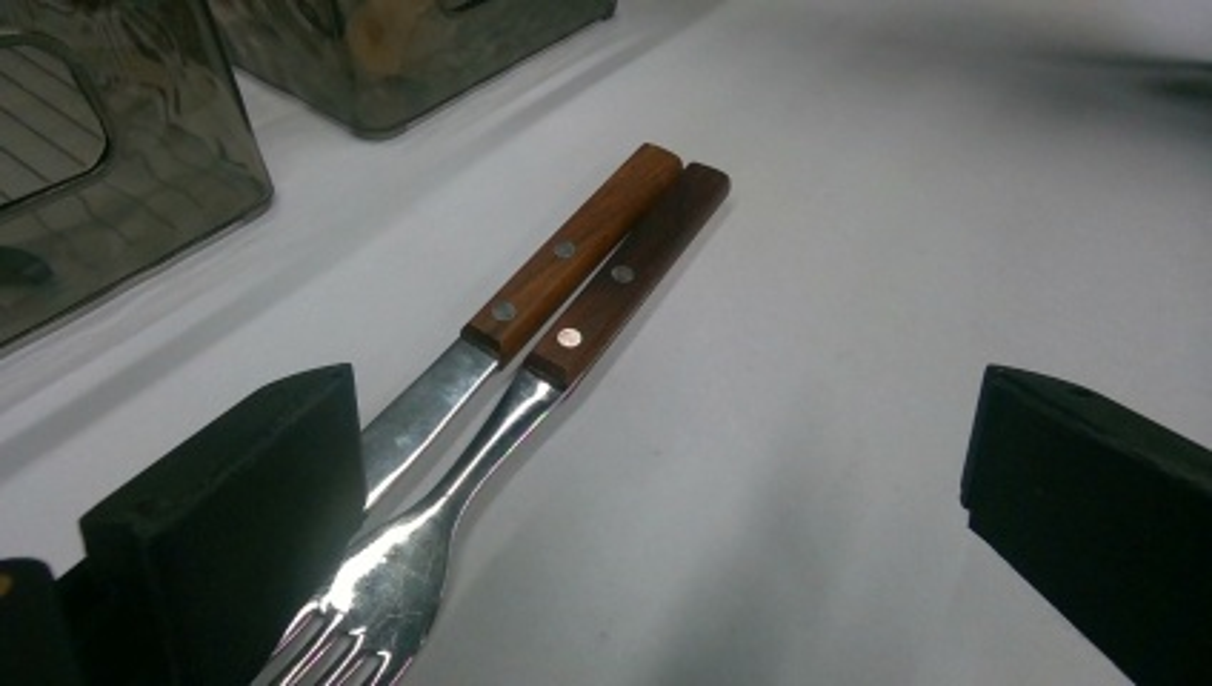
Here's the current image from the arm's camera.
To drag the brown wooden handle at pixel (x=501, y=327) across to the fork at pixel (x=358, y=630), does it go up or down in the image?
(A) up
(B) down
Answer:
(B) down
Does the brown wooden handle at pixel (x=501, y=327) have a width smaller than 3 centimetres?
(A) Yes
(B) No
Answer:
(A) Yes
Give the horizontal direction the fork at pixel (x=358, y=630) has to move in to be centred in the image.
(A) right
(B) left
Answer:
(A) right
